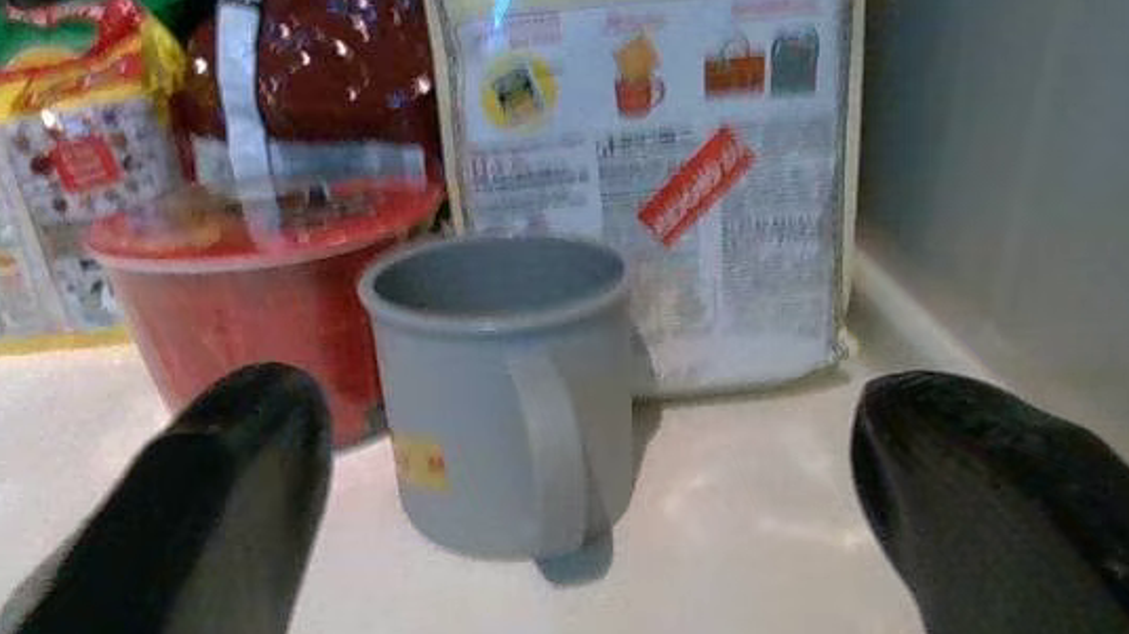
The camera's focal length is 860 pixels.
the mug width, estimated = 0.075 m
